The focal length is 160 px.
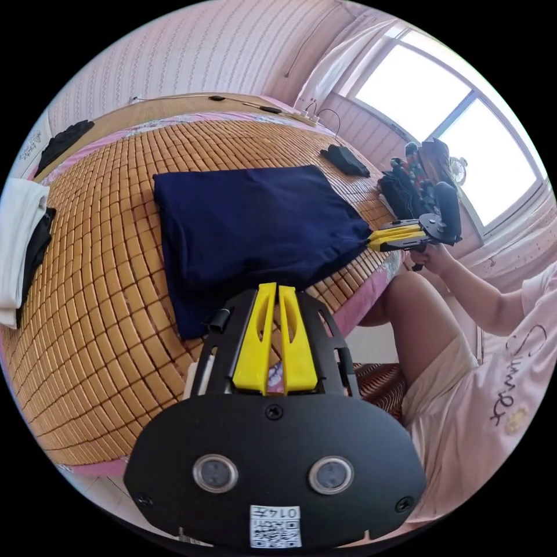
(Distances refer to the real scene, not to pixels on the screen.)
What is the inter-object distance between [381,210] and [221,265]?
2.510 ft

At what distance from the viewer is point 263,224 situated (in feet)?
1.11

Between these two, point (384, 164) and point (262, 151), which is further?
point (384, 164)

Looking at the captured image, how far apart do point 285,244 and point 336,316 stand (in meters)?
0.18

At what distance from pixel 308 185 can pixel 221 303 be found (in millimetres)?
440

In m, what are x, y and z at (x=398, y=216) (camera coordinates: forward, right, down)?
(0.666, 0.606, -0.349)

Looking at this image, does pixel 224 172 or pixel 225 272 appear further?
pixel 224 172

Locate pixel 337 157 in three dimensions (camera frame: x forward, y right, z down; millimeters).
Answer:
(640, 288, -635)

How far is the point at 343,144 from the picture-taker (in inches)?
38.06

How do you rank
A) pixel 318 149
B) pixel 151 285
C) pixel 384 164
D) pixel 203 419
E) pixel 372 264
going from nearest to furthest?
pixel 203 419 → pixel 151 285 → pixel 372 264 → pixel 318 149 → pixel 384 164

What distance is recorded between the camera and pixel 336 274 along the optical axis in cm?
37.0

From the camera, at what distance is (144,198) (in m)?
0.27

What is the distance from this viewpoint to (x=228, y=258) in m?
0.27

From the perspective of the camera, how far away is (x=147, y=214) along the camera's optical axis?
25.8 cm

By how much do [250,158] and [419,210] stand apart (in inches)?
29.34

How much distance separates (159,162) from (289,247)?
472 millimetres

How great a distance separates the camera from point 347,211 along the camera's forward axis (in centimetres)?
47.0

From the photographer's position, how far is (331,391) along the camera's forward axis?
57 millimetres

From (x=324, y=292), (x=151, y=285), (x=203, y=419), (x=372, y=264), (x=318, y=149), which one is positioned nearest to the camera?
(x=203, y=419)

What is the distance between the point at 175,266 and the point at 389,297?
2.104 feet

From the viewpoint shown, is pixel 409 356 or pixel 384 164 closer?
pixel 409 356

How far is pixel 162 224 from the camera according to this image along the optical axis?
0.25 meters

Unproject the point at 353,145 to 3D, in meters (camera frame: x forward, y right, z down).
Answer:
(1.489, 0.930, -1.764)
